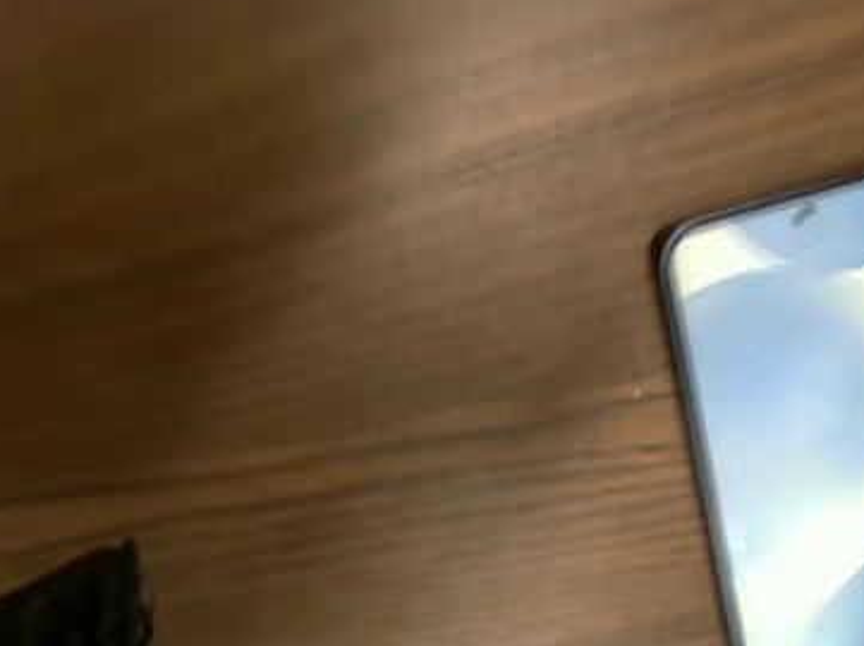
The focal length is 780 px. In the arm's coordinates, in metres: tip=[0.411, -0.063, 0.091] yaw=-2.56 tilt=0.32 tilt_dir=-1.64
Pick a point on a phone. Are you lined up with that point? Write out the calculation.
Phone: at (807, 276)
Where the gripper would land: (436, 372)
Gap right in the image ≈ 0.092 m
Gap up in the image ≈ 0.023 m
Image right, in the arm's axes = (cos(yaw), sin(yaw)) = (cos(-2.56), sin(-2.56)) = (-0.836, -0.549)
Image up, in the arm's axes = (-sin(yaw), cos(yaw)) = (0.549, -0.836)
Move = gap right × image right + gap up × image up = 0.092 × (-0.836, -0.549) + 0.023 × (0.549, -0.836) = (-0.064, -0.070) m
Target = tip + move = (0.411, -0.063) + (-0.064, -0.070) = (0.347, -0.133) m
Length of the move = √((-0.064)² + (-0.070)²) = 0.095 m
Lined up (within 0.02 m)? 0.095 ≥ 0.02, so no
